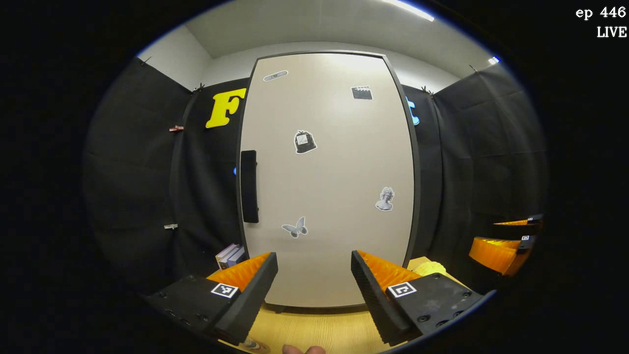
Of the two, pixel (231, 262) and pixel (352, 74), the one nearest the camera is pixel (352, 74).
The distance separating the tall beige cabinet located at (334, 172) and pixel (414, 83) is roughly 1242 millimetres.
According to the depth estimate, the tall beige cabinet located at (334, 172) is 289 millimetres from the camera.
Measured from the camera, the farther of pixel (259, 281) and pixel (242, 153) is pixel (242, 153).
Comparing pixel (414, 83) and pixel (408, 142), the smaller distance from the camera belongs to pixel (408, 142).
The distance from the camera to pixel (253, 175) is 268 millimetres.
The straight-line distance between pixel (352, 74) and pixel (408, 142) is 221 millimetres.
